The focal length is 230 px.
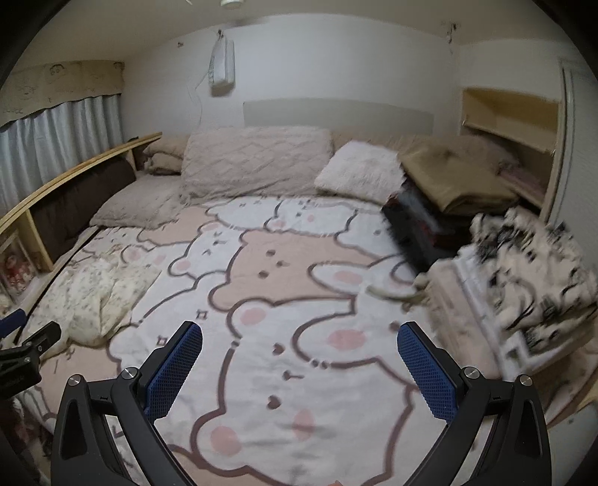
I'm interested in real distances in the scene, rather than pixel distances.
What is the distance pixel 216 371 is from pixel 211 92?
1.359m

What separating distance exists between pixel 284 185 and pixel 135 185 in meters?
0.719

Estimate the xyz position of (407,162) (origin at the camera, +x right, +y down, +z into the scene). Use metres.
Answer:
(0.258, -0.232, 0.485)

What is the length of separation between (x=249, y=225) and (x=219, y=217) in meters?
0.145

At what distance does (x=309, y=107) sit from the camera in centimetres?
107.4

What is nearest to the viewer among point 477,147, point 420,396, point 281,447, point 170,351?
point 170,351

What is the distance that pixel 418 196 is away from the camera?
1.534 feet

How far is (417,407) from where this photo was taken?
0.803ft

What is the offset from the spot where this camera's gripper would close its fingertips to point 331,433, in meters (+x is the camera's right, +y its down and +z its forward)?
(0.038, 0.188, 0.102)

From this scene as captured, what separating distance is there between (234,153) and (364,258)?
72.3 cm

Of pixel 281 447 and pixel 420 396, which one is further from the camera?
pixel 420 396

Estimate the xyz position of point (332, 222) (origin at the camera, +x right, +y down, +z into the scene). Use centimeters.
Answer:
(9.6, -10.7, 70.0)

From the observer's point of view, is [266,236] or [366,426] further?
[266,236]

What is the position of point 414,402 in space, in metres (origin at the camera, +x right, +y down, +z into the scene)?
(0.161, 0.206, 0.252)

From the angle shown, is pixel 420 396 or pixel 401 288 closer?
pixel 420 396

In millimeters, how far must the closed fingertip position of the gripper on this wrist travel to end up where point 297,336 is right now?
262

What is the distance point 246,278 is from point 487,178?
605 mm

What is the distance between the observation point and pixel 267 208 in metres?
0.803

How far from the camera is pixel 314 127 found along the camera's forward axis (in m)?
0.963

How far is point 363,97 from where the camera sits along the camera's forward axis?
1038mm

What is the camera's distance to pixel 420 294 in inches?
16.09

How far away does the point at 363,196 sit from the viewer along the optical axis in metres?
0.784

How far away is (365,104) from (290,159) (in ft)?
2.070

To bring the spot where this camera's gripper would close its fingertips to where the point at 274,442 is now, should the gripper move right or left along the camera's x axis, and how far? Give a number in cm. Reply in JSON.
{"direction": "left", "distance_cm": 3.4}

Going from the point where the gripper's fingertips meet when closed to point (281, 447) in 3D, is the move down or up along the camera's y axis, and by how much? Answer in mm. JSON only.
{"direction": "down", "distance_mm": 203}

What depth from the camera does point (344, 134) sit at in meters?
1.039

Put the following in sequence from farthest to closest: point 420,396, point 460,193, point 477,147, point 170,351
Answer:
point 477,147
point 460,193
point 420,396
point 170,351
